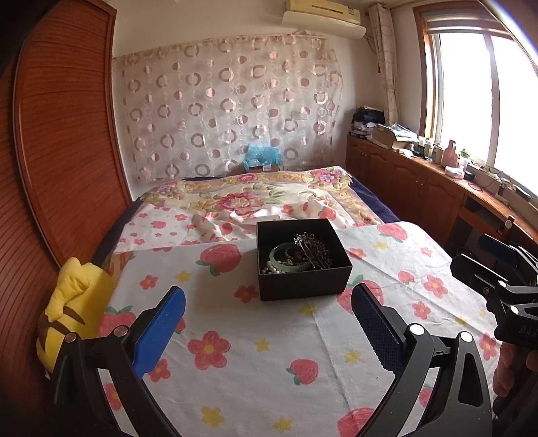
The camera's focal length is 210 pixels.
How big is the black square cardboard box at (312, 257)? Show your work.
Actual span ≈ 14.6 cm
Edges: (257, 261), (347, 255)
Apparent span = √((347 - 257)² + (261 - 255)²) = 90 px
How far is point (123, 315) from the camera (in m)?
0.24
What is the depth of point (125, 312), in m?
0.25
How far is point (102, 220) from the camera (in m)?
0.80
